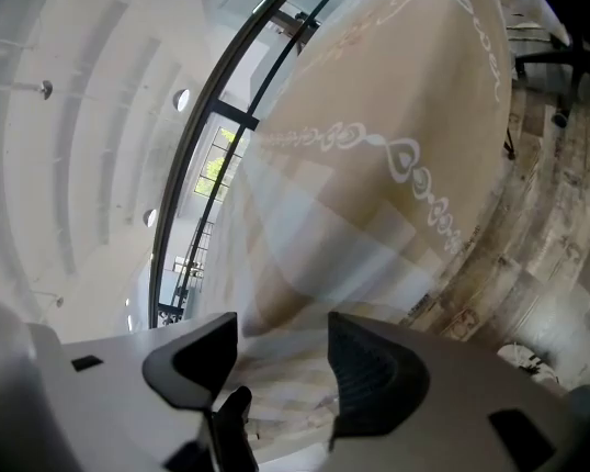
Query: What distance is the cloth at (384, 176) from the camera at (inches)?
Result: Approximately 2.7 inches.
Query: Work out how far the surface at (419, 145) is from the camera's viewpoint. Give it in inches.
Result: The camera is 2.9 inches from the surface at (419, 145).
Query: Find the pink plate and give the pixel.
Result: I can't see the pink plate here.
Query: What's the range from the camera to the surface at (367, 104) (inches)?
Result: The camera is 3.2 inches from the surface at (367, 104).
